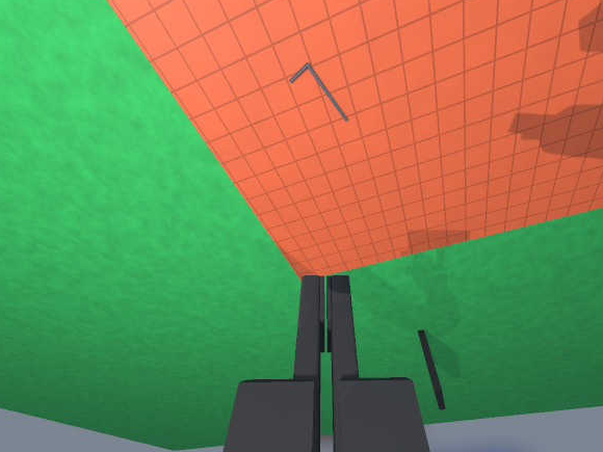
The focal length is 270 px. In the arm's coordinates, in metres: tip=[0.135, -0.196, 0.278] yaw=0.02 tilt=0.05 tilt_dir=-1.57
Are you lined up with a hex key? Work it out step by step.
Hex key: pixel (321, 84)
Going straight down, the gripper lands at: (324, 83)
Offset right in the image ≈ -0.003 m
Offset up in the image ≈ 0.000 m
Image right, in the arm's axes = (cos(yaw), sin(yaw)) = (cos(0.02), sin(0.02)) = (1.000, 0.020)
Image up, in the arm's axes = (-sin(yaw), cos(yaw)) = (-0.020, 1.000)
Move = offset right × image right + offset up × image up = -0.003 × (1.000, 0.020) + 0.000 × (-0.020, 1.000) = (-0.003, 0.000) m
New position = tip + move = (0.135, -0.196) + (-0.003, 0.000) = (0.132, -0.196) m
Distance to move = √((-0.003)² + 0.000²) = 0.003 m
Lined up (within 0.02 m)? 0.003 < 0.02, so yes
